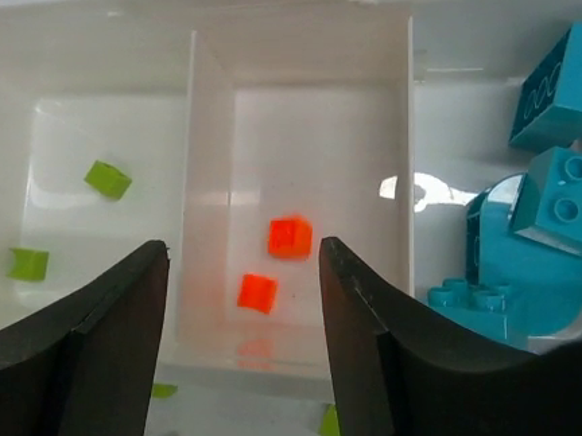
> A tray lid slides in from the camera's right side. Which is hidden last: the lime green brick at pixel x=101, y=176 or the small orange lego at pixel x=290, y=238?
the lime green brick
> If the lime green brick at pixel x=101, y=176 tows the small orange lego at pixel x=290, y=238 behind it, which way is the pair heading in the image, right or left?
left
